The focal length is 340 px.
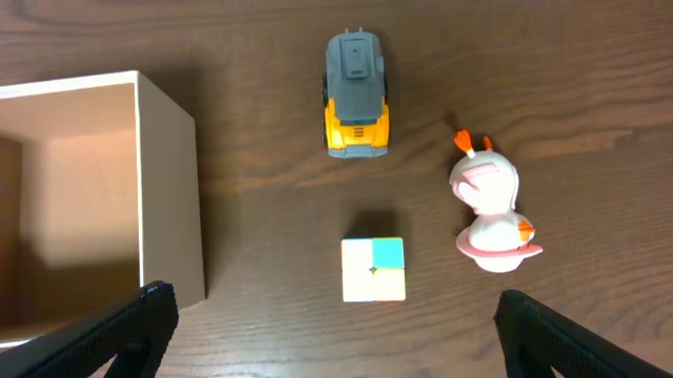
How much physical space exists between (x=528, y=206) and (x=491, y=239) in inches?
3.09

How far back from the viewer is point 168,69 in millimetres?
367

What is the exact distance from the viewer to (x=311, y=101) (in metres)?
0.356

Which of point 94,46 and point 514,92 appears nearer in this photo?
point 514,92

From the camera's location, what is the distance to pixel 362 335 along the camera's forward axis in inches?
12.34

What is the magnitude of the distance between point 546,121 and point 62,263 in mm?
504

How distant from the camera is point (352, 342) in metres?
0.312

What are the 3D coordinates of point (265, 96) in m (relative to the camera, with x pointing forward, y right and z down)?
(0.359, -0.071, -0.096)

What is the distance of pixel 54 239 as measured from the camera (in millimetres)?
337

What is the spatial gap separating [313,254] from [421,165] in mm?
138

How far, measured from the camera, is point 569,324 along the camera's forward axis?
0.235ft

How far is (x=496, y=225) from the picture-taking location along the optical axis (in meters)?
0.283

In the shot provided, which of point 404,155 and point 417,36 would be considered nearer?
point 404,155

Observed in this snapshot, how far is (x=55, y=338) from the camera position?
6.4cm

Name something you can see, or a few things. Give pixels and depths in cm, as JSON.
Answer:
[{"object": "colour cube", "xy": [370, 269], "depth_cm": 27.5}]

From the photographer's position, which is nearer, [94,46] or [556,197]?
[556,197]

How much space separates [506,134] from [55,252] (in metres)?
0.466

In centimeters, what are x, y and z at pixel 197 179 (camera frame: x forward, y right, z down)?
(34.4, -13.8, -0.9)
